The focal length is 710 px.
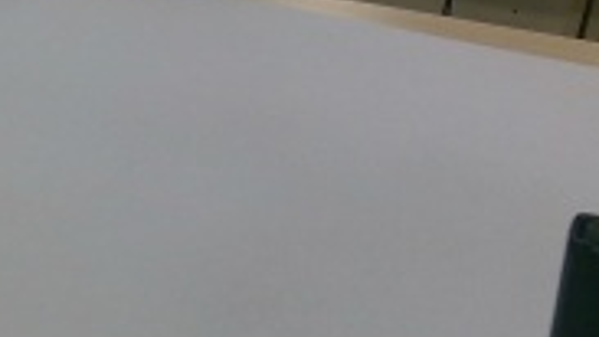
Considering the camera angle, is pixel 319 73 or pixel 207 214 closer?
pixel 207 214

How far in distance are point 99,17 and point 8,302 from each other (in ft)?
0.955

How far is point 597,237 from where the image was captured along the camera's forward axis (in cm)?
9.3

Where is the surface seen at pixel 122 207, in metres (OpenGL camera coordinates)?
(-0.071, -0.016, -0.279)

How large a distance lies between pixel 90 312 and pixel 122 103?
0.160 meters

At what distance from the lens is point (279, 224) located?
27.9 centimetres

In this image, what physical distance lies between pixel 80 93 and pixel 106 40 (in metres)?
0.079

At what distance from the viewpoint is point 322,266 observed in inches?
10.18

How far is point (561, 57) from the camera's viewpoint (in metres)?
0.477

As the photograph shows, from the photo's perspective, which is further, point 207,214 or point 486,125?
point 486,125

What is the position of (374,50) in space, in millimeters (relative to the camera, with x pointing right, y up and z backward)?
(42, 70, -441)

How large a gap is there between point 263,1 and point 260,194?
256 millimetres

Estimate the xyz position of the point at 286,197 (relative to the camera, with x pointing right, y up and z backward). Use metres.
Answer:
(-0.006, -0.012, -0.295)

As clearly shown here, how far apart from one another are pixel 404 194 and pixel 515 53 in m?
0.181

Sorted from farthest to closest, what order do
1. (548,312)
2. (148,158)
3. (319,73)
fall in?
(319,73) → (148,158) → (548,312)

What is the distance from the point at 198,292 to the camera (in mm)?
239

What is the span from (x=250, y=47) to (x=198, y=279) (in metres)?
0.225

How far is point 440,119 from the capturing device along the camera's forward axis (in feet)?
1.203

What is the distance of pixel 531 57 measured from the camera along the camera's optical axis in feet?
1.456

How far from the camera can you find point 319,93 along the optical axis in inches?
15.15

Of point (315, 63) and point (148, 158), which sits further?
point (315, 63)

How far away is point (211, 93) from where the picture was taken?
378mm

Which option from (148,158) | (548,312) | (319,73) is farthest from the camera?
(319,73)
